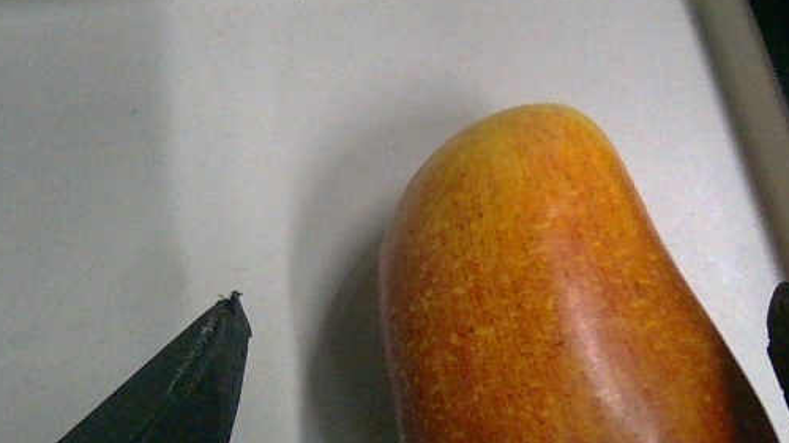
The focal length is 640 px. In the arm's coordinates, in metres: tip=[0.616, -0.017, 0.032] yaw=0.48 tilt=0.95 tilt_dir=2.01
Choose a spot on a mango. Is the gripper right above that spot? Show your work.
Mango: pixel (567, 341)
Spot straight below the gripper: (504, 323)
Gap right in the picture ~ 0.008 m
Gap up in the picture ~ -0.004 m
Picture right, in the arm's axes = (cos(yaw), sin(yaw)) = (cos(0.48), sin(0.48)) = (0.887, 0.462)
Picture up, in the arm's axes = (-sin(yaw), cos(yaw)) = (-0.462, 0.887)
Move = gap right * picture right + gap up * picture up = 0.008 * (0.887, 0.462) + (-0.004) * (-0.462, 0.887) = (0.009, 0.000) m
Target = tip + move = (0.616, -0.017) + (0.009, 0.000) = (0.625, -0.017) m
Length of the move = sqrt(0.009**2 + 0.000**2) = 0.009 m
Lined up (within 0.02 m)? 0.009 < 0.02, so yes
